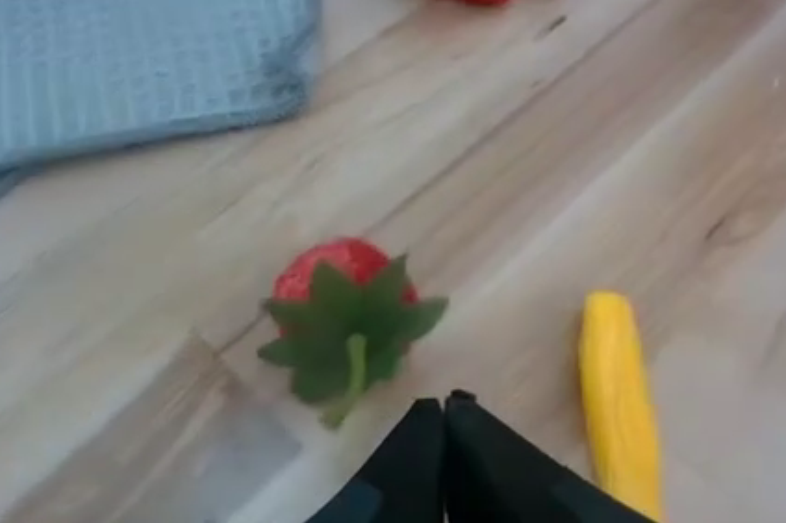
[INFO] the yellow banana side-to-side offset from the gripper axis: Right by 4 cm.
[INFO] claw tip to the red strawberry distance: 3 cm.
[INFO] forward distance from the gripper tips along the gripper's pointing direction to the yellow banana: 2 cm.
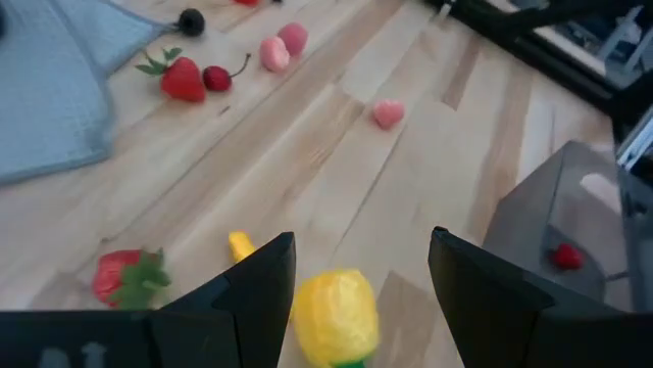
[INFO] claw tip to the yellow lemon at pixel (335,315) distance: 8 cm.
